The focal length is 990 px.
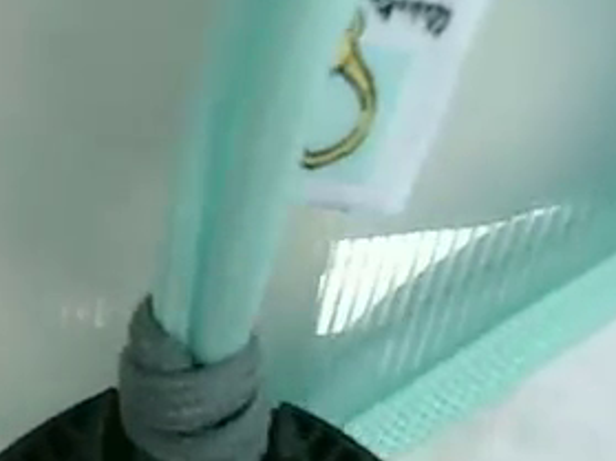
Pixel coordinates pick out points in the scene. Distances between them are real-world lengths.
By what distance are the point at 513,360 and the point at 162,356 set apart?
0.182ft

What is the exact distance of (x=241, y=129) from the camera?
11.1 cm

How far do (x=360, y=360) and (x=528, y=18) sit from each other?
5.2 cm

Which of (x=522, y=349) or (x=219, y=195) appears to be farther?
(x=522, y=349)

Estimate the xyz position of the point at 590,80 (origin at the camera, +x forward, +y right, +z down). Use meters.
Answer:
(0.134, 0.036, -0.019)

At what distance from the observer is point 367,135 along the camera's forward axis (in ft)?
0.442

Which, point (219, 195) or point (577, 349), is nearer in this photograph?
point (219, 195)

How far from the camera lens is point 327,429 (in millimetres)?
123

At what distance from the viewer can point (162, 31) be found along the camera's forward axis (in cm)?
12.6

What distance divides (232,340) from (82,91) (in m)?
0.038

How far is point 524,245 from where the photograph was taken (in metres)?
0.141

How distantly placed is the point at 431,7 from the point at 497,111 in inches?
0.64

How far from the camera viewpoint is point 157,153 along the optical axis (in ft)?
0.431

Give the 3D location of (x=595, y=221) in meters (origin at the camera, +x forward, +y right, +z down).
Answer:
(0.140, 0.039, -0.001)

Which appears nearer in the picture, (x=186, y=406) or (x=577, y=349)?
(x=186, y=406)

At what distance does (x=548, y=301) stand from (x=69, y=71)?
0.240 feet

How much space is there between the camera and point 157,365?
0.117 metres

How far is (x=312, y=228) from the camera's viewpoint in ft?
0.455

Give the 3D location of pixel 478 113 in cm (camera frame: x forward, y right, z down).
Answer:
(13.4, 2.2, -1.5)

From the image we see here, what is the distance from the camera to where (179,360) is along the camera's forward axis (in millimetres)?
118
